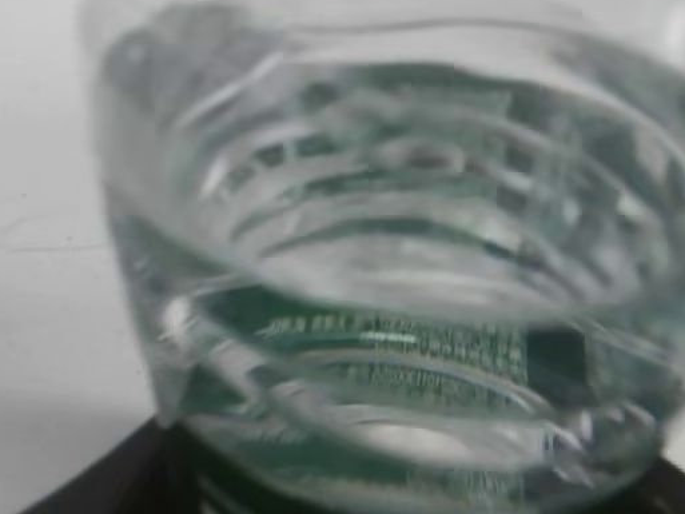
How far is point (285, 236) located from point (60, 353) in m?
0.083

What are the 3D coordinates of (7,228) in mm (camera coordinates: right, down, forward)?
(-112, -9, 227)

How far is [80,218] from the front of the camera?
234 millimetres

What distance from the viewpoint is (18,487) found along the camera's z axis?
15.1 centimetres

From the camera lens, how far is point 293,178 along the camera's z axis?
258mm

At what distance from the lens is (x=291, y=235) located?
0.775 ft

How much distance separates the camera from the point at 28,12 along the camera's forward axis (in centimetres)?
34.4

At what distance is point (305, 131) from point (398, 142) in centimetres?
4.0

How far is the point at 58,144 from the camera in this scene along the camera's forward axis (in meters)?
0.266

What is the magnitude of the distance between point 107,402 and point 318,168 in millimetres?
128

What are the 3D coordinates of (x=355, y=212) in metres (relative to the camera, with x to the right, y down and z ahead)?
(0.005, -0.017, 0.248)

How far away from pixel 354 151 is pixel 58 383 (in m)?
0.148

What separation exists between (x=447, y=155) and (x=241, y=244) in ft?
0.328

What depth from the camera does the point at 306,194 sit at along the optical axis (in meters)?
0.250

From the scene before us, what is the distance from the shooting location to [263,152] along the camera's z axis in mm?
270

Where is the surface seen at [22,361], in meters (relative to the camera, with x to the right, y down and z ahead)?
(-0.086, 0.028, 0.182)

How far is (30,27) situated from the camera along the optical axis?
0.333m
